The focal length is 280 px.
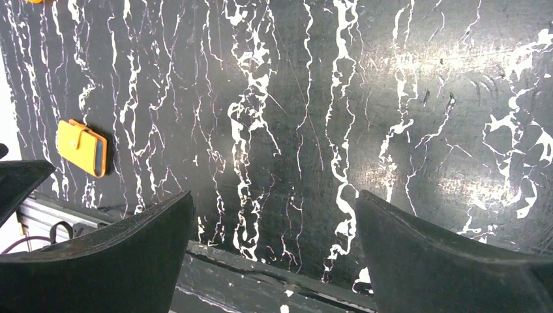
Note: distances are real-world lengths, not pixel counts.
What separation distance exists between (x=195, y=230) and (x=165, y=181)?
0.294 ft

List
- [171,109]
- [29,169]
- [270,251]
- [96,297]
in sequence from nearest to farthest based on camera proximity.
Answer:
[96,297] → [29,169] → [270,251] → [171,109]

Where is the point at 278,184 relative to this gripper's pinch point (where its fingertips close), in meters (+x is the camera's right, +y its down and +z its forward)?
(0.004, 0.012, 0.205)

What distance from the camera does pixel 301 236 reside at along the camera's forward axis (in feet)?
1.16

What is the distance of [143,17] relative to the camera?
39.8cm

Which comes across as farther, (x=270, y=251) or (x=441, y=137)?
(x=270, y=251)

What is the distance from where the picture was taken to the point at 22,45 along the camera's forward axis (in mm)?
540

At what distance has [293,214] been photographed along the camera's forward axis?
35.4cm

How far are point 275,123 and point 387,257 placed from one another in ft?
0.82

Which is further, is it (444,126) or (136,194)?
(136,194)

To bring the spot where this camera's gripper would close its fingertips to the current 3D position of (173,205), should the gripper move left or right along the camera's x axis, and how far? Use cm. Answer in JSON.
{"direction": "left", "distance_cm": 4.2}

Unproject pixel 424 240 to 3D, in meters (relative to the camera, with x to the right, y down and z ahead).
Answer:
(0.043, 0.024, 0.082)

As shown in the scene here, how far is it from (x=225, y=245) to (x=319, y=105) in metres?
0.24

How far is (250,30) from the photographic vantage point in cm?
33.1

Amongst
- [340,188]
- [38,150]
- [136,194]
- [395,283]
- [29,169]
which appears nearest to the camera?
[395,283]

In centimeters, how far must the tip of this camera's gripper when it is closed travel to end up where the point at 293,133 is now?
19.1

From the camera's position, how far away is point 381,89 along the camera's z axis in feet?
0.93

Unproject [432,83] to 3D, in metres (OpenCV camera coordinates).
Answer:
(0.146, -0.071, 0.262)

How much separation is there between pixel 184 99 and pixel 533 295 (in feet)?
1.31

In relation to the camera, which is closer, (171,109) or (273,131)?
(273,131)

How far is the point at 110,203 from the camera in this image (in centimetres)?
51.5

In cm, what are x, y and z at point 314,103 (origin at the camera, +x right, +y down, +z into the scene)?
(4.2, -6.2, 31.5)

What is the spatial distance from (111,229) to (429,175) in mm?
278

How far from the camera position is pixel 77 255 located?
0.06m

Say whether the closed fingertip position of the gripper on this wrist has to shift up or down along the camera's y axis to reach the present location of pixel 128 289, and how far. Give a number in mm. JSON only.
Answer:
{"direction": "down", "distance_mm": 20}

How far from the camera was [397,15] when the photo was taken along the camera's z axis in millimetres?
264

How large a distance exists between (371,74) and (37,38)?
0.60 metres
